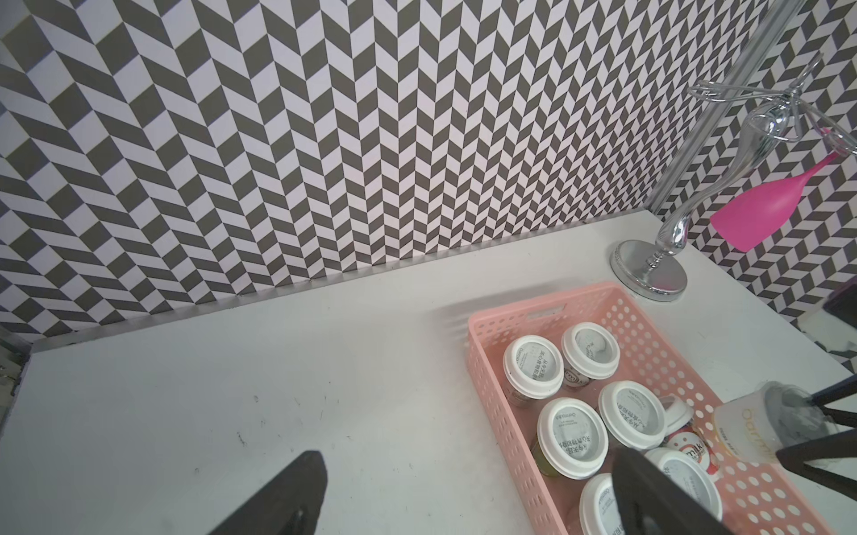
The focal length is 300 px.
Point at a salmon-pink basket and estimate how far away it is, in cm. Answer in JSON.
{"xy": [766, 508], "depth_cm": 31.2}
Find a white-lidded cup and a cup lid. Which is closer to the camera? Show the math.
White-lidded cup: pixel (590, 346), depth ≈ 39.4 cm
Cup lid: pixel (569, 428), depth ≈ 31.7 cm
Comparison: 31.7 < 39.4
Closer: cup lid
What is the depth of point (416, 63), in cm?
35.3
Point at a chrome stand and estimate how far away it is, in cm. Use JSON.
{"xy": [644, 264], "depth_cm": 60.3}
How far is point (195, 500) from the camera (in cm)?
29.0
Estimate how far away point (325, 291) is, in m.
0.470
